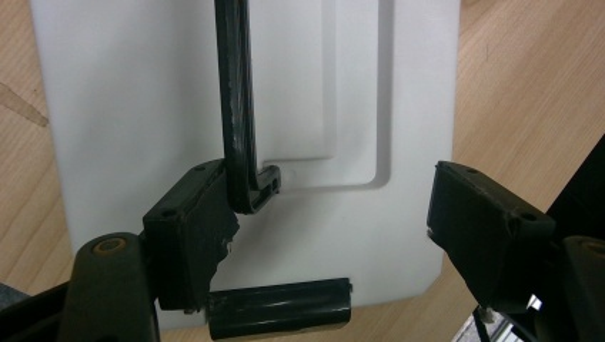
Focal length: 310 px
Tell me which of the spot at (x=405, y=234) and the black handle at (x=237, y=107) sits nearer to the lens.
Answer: the black handle at (x=237, y=107)
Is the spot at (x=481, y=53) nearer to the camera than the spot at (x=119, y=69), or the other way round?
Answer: the spot at (x=119, y=69)
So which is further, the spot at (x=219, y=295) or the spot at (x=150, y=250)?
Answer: the spot at (x=219, y=295)
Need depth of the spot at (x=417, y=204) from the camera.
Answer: 6.0 inches
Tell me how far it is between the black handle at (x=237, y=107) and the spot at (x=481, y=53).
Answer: 6.1 inches
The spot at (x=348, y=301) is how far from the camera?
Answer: 5.9 inches
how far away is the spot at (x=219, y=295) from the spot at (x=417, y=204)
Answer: 4.1 inches
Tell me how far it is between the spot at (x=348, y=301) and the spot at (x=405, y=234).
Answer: 1.7 inches
